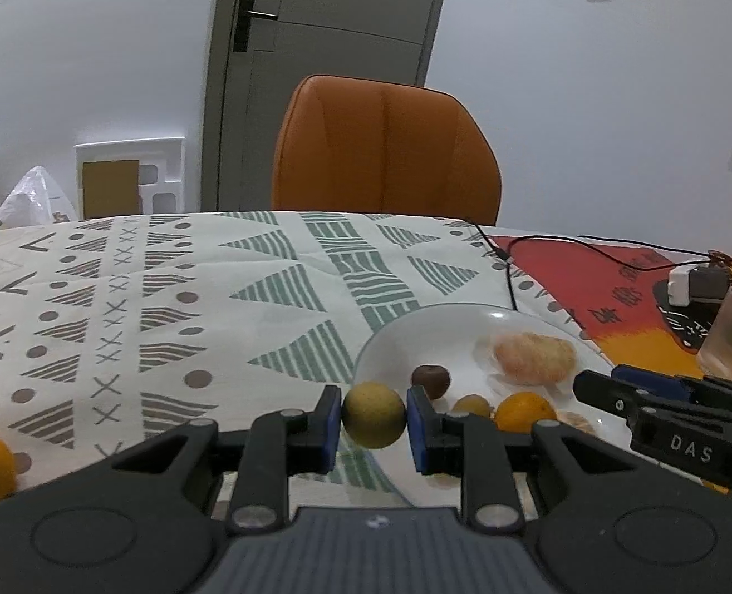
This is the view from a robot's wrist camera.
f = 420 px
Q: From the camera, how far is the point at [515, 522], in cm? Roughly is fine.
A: 6cm.
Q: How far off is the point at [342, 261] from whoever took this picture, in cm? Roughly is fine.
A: 40cm.
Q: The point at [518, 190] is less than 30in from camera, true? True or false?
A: False.
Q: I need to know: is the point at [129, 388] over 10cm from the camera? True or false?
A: True.
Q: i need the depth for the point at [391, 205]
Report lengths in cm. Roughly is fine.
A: 80cm.
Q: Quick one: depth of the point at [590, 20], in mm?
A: 774mm.
